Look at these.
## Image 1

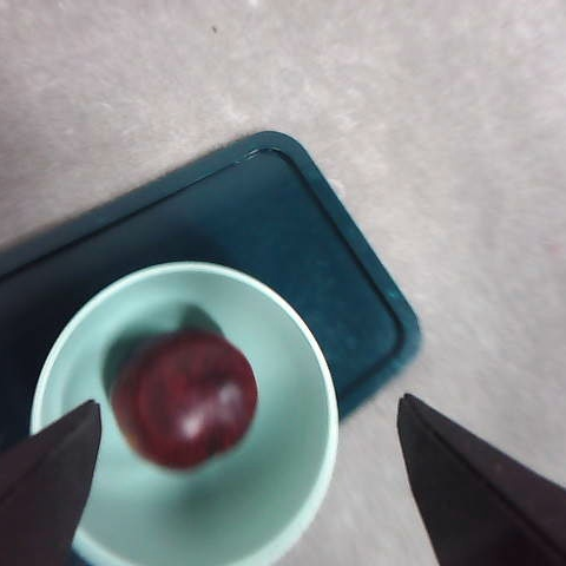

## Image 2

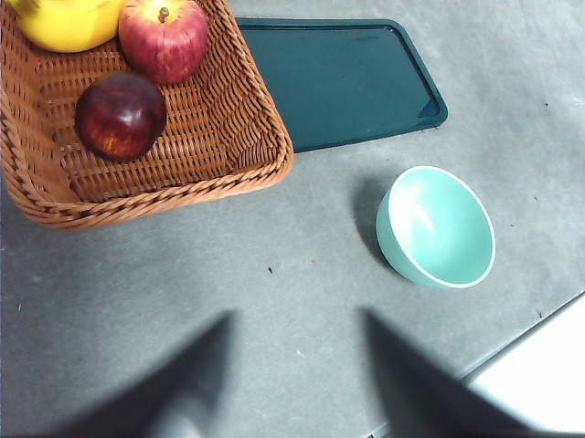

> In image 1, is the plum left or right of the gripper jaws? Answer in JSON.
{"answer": "left"}
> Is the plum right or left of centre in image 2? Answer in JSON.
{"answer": "left"}
